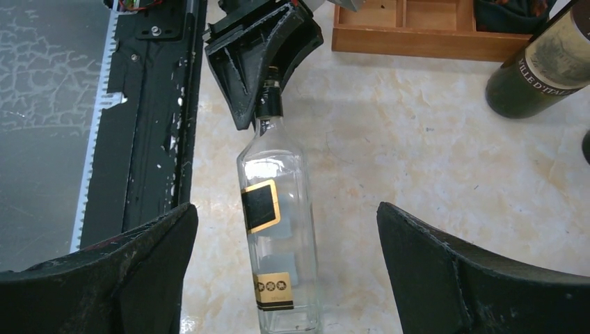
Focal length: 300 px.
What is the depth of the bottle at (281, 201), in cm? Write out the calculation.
Physical size ~ 6.3 cm
Endpoints: (243, 207), (309, 198)
Size in pixels = sqrt((309 - 243)**2 + (207 - 198)**2) = 67 px
Depth = focal length * physical size / size in pixels = 300 * 6.3 / 67 = 28.2 cm
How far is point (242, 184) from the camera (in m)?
0.291
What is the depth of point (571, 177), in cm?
36.3
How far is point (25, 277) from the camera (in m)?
0.062
